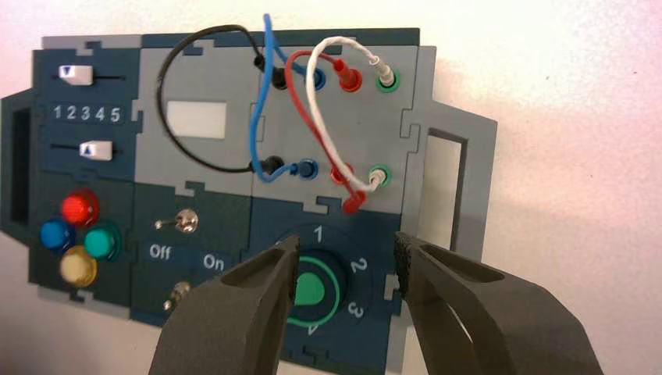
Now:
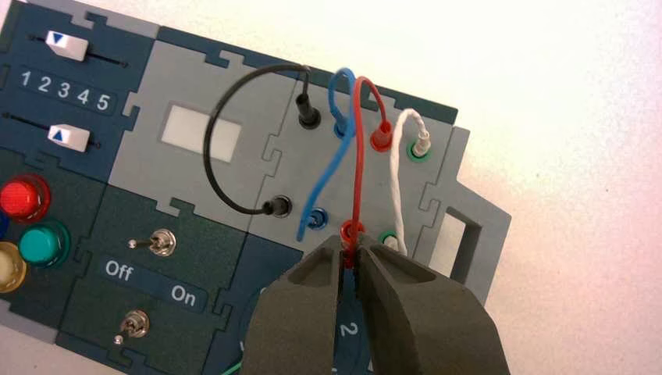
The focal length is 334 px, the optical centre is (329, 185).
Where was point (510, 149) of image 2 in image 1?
[509, 59]
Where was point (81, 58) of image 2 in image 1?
[90, 82]
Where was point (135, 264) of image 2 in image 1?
[171, 244]
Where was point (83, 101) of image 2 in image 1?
[101, 118]
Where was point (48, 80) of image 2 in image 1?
[72, 108]
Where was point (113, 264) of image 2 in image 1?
[155, 247]
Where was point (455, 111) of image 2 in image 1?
[417, 30]
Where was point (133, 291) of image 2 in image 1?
[174, 267]
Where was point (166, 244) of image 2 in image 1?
[189, 222]
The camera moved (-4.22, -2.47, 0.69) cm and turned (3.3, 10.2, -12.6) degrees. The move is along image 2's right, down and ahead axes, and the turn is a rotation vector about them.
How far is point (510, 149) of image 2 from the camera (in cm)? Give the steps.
Match in image 1: (509, 59)
Lens distortion: small
Corrected for the turn = (509, 59) rotated by (-3.3, -10.2, 12.6) degrees = (455, 121)
Shift in x = 455 - 510 = -55 px
Pixels from centre = 455 - 329 = 126 px
Depth = (focal length * move right - pixels from centre * move ahead) / shift = (334 * (-4.22) - 126 * 0.69) / (-55) = (-1409.48 - 86.94) / (-55) = -1496.42 / (-55) = 27.2 cm
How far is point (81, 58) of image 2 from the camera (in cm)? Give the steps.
Match in image 1: (90, 82)
Lens distortion: small
Corrected for the turn = (90, 82) rotated by (-3.3, -10.2, 12.6) degrees = (26, 26)
Shift in x = 26 - 81 = -55 px
Pixels from centre = 26 - 329 = -303 px
Depth = (focal length * move right - pixels from centre * move ahead) / shift = (334 * (-4.22) - (-303) * 0.69) / (-55) = (-1409.48 - (-209.07)) / (-55) = -1200.41 / (-55) = 21.8 cm
